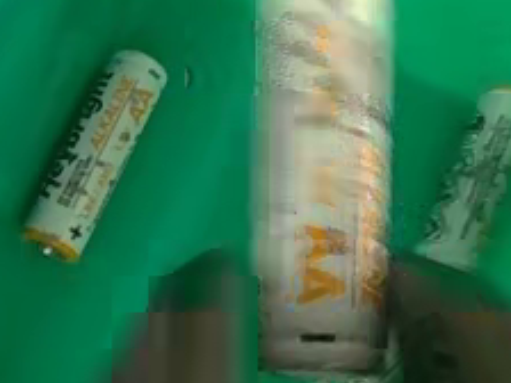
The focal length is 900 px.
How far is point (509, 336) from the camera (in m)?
0.073
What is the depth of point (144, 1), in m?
0.216
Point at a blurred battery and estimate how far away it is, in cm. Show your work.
Location: (325, 135)
Opposite edges: (254, 159), (391, 162)
Apparent span = √((391 − 254)² + (162 − 159)²) = 137 px
Physical span ≈ 1.6 cm
Distance = focal length × physical span / apparent span = 900 × 1.6 / 137 = 10.5 cm
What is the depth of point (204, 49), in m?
0.217
